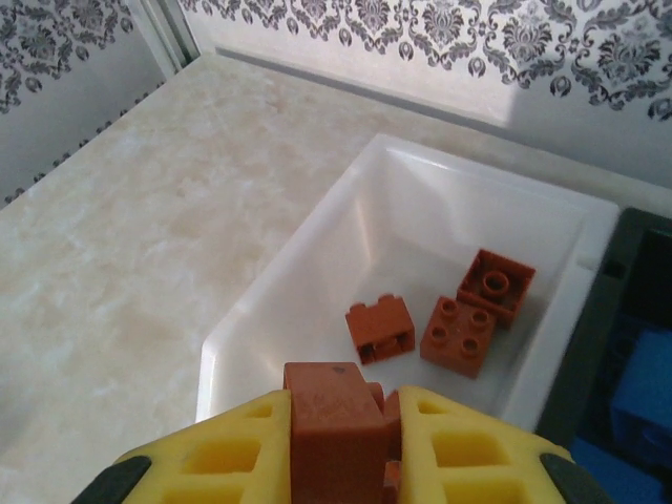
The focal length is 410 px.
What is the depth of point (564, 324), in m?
0.150
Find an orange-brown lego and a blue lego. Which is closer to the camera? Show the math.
Orange-brown lego: at (334, 415), depth ~ 7.9 cm
Blue lego: at (643, 392), depth ~ 15.2 cm
Depths: 7.9 < 15.2
Closer: orange-brown lego
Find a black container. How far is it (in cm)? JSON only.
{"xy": [630, 273], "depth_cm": 15.8}
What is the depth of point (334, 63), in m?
0.383
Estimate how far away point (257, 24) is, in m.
0.406
